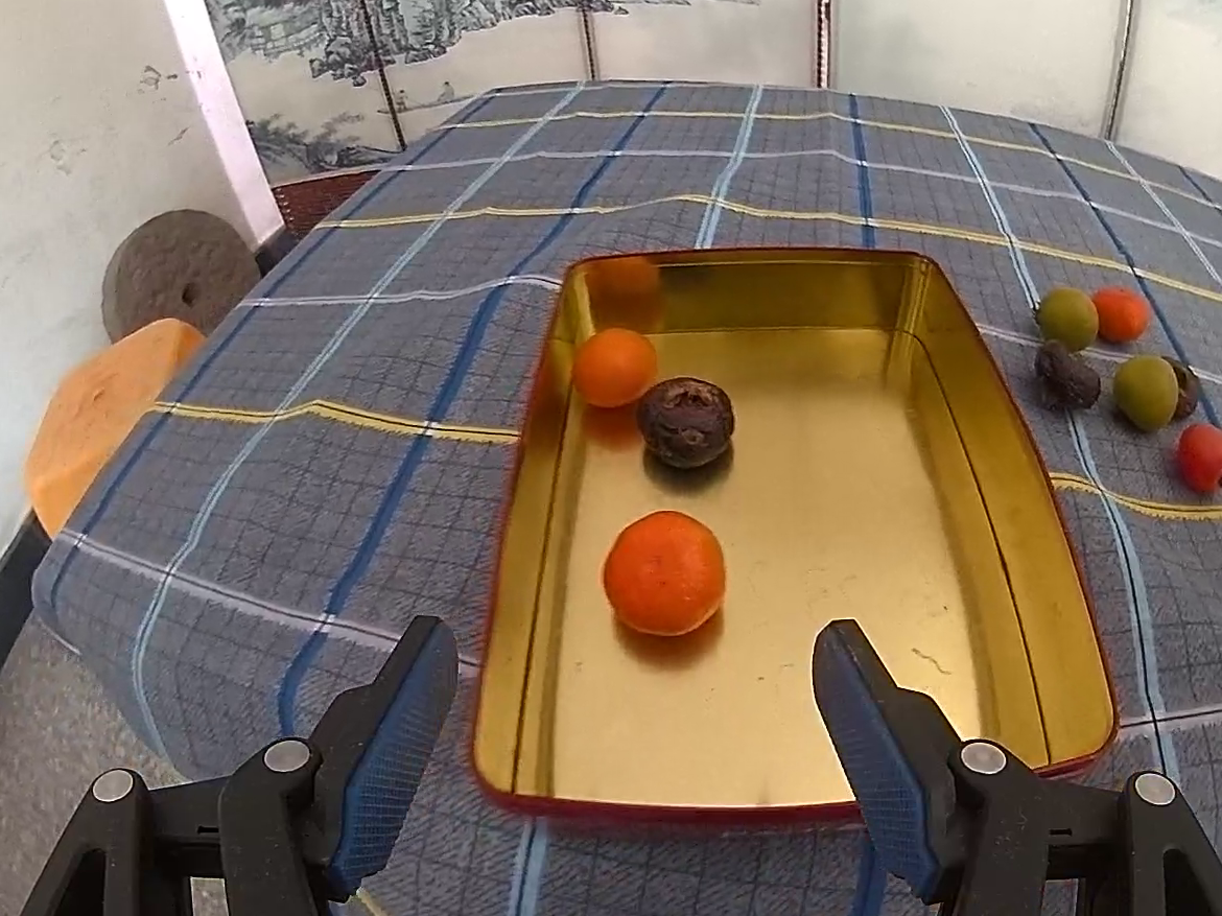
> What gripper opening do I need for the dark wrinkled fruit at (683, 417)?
1.5 inches
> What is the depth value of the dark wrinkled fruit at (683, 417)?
9.8 inches
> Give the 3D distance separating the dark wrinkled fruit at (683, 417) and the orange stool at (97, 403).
33.2 inches
